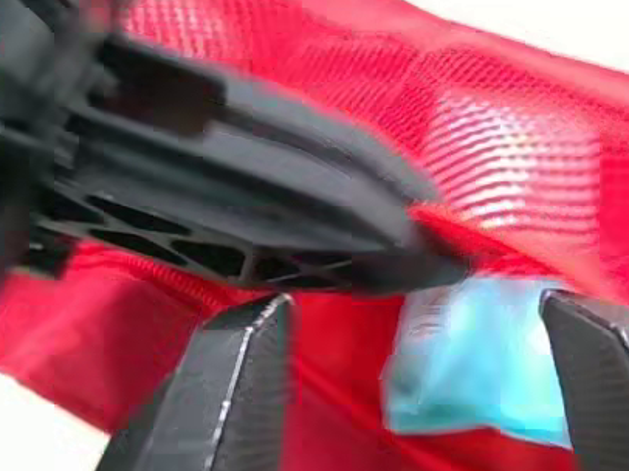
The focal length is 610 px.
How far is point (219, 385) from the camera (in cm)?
7.3
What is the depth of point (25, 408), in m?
0.162
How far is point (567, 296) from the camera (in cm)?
9.9
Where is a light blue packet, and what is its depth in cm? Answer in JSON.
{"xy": [476, 367], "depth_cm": 12.8}
